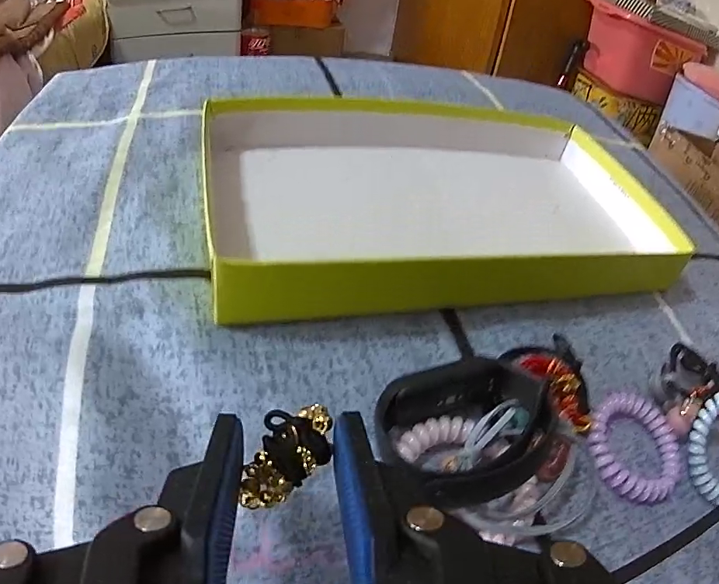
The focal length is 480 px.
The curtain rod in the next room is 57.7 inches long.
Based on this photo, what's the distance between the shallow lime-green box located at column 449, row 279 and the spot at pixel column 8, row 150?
~29.0 centimeters.
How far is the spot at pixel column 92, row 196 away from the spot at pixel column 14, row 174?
~6.8 centimeters.
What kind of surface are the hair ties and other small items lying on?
They are lying on a blue-grey surface patterned with pale and dark lines.
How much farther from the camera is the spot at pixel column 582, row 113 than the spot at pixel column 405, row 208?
~20.0 centimeters.
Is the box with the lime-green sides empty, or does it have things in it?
The box is empty.
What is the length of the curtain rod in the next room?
57.7 inches
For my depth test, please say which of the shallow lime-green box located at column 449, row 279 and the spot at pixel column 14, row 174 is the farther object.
The spot at pixel column 14, row 174.
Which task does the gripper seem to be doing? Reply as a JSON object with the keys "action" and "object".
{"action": "picking up", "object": "black hair tie with gold beads"}
